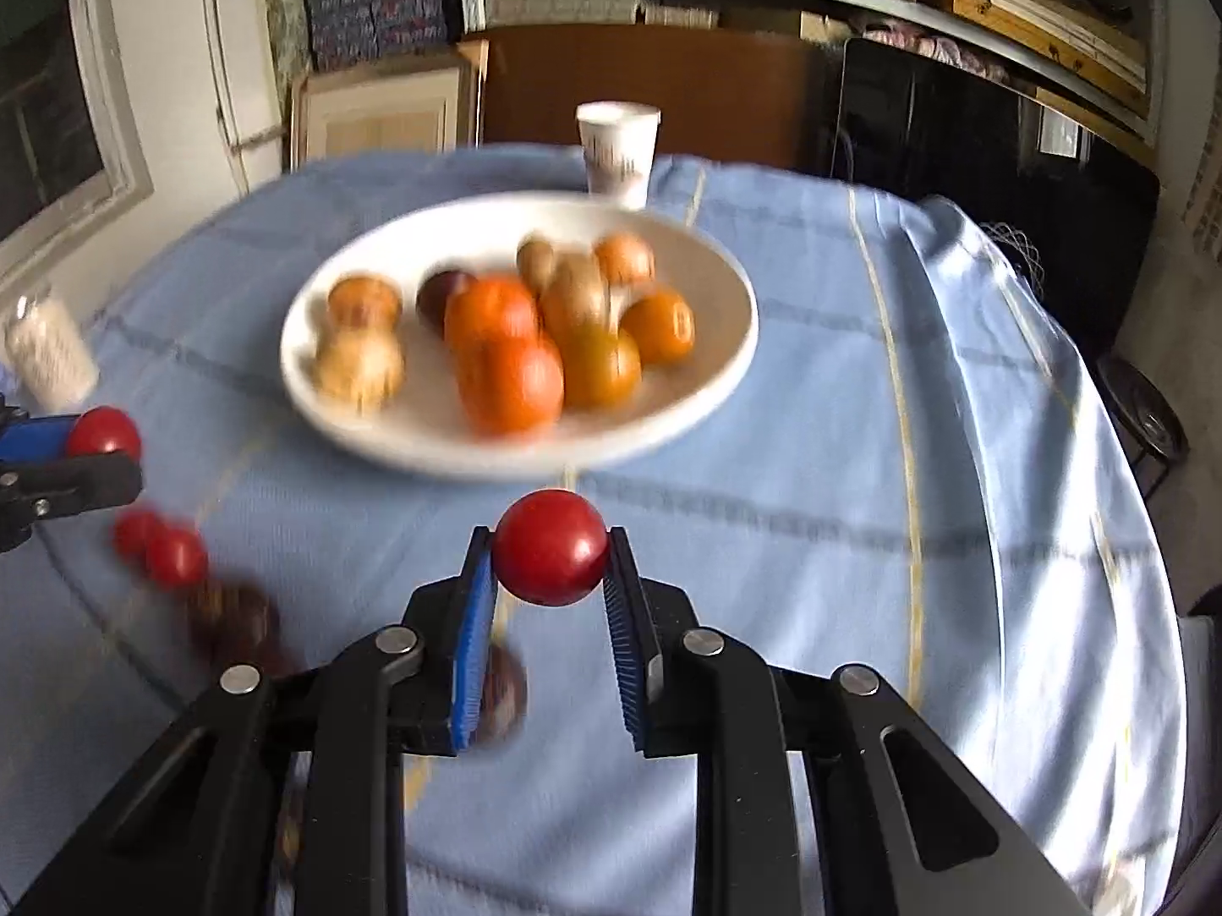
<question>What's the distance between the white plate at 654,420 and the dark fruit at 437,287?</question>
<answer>I'd say 143mm.</answer>
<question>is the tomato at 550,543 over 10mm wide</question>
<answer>Yep</answer>
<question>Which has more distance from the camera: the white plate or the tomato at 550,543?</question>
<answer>The white plate.</answer>
